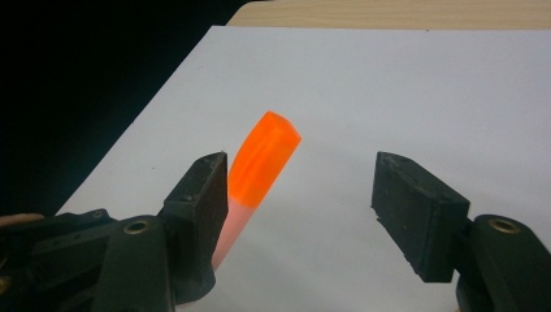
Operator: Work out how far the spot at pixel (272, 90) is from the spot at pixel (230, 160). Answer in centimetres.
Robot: 10.9
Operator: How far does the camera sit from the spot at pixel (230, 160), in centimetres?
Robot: 34.1
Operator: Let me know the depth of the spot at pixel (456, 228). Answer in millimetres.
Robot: 72
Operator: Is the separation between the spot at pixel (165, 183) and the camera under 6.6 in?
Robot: no
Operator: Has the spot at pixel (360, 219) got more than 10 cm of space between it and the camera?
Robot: yes
